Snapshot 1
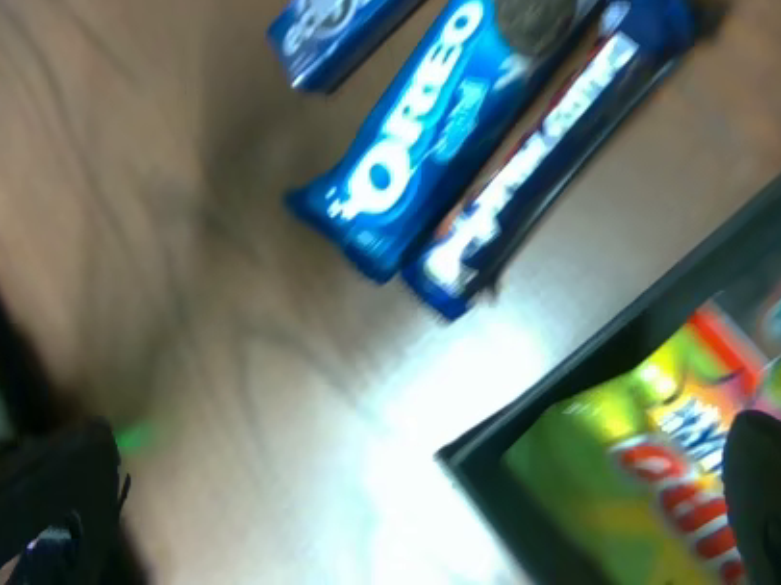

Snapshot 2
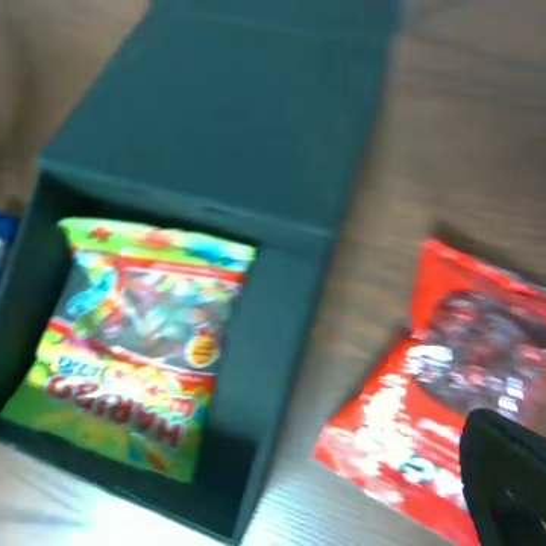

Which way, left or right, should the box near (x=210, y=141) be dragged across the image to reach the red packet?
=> right
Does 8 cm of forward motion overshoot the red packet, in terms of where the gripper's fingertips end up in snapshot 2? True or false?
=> false
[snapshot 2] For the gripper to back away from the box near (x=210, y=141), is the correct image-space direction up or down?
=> down
